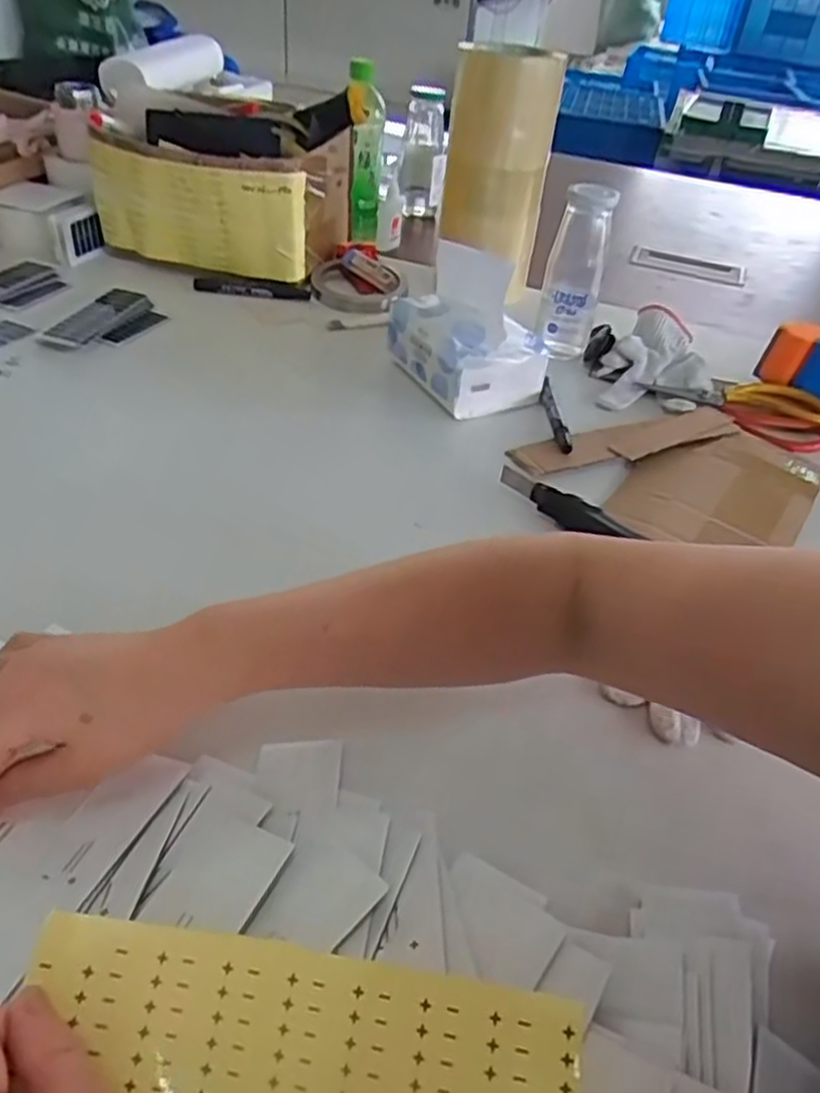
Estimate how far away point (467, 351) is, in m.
0.692
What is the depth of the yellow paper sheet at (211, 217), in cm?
84.7
